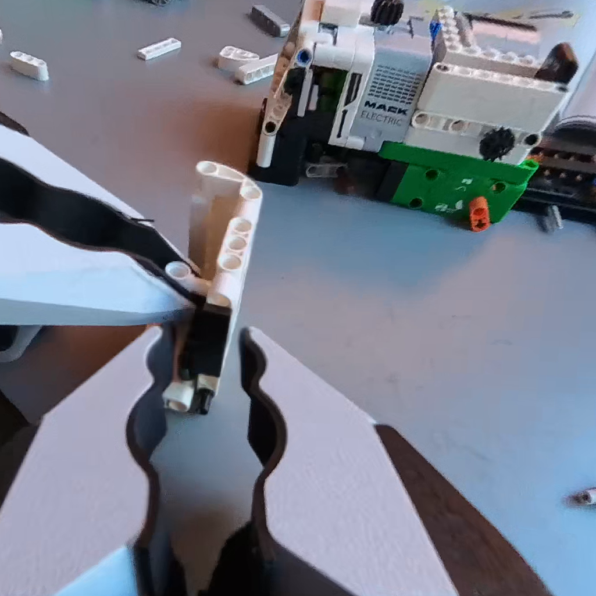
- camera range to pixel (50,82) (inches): 11.0
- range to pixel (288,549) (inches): 2.6
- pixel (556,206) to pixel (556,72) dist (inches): 3.0
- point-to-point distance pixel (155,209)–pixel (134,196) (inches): 0.5
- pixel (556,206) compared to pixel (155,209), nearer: pixel (155,209)
